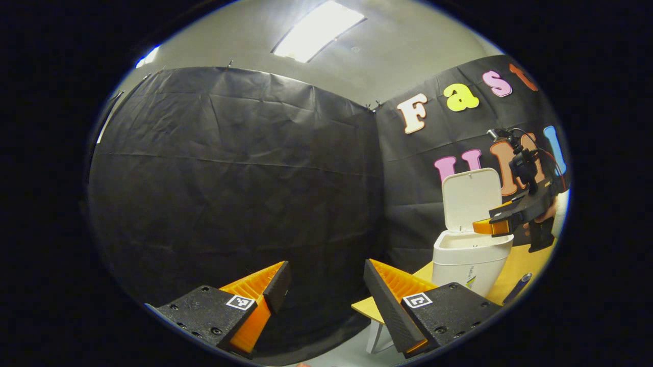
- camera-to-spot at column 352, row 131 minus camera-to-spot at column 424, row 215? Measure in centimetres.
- 13.5 centimetres
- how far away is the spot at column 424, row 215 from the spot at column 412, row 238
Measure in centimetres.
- 20.3 centimetres
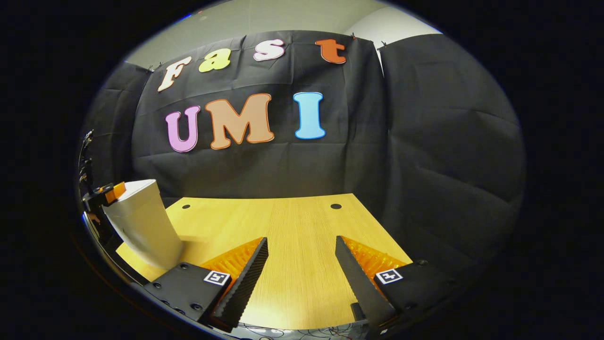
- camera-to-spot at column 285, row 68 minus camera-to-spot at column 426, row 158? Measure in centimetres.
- 10.2 centimetres
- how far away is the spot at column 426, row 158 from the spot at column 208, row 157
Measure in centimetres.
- 118.9 centimetres
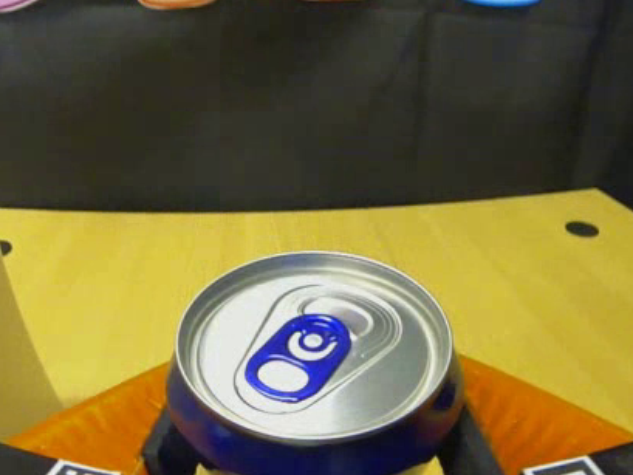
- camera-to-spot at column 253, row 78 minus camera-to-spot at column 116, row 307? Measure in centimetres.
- 12.8 centimetres
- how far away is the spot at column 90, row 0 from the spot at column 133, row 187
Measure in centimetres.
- 30.8 centimetres
